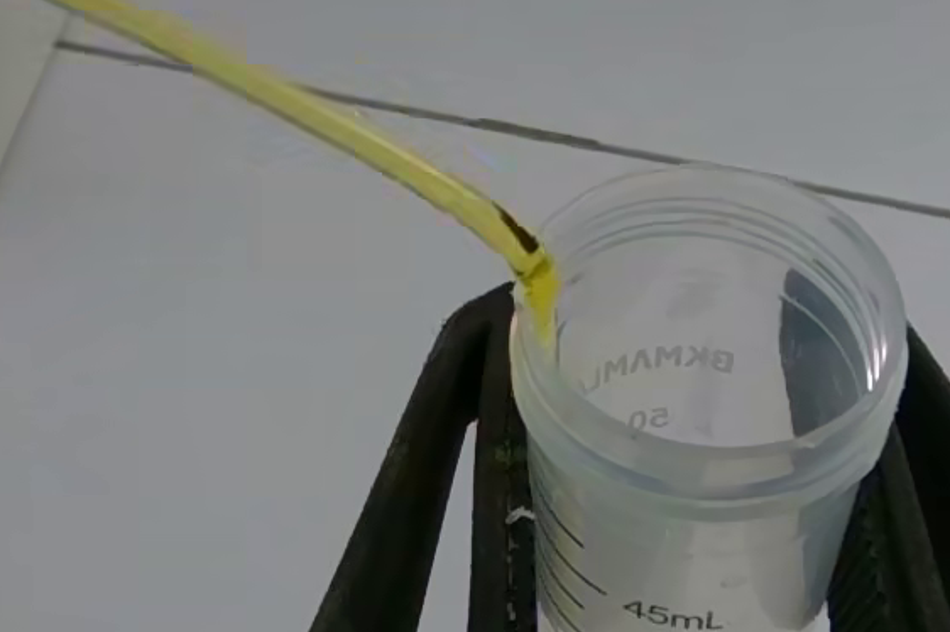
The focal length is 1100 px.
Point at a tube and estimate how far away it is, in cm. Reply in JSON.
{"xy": [671, 585], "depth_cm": 13.7}
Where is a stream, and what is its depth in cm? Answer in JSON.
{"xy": [80, 2], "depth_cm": 37.3}
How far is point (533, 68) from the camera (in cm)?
41.4
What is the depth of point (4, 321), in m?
0.33
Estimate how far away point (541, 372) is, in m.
0.13
